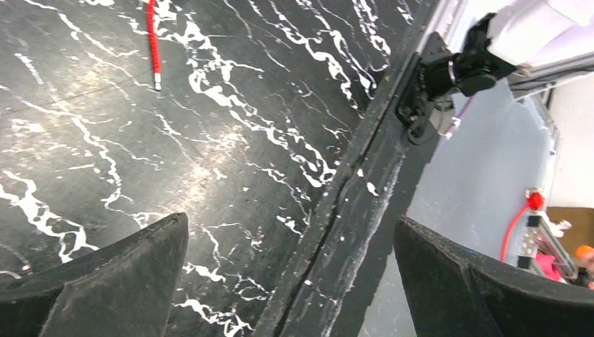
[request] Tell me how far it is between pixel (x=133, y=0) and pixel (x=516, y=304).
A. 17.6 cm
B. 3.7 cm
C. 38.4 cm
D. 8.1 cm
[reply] C
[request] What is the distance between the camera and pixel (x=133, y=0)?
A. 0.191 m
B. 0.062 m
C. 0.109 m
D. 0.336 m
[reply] D
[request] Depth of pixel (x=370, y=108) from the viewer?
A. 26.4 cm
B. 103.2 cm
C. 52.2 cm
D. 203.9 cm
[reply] C
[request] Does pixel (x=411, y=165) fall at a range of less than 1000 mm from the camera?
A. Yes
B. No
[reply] A
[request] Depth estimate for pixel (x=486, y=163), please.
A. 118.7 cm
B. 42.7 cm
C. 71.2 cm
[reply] C
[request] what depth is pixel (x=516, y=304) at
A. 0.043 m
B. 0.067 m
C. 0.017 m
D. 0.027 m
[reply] B
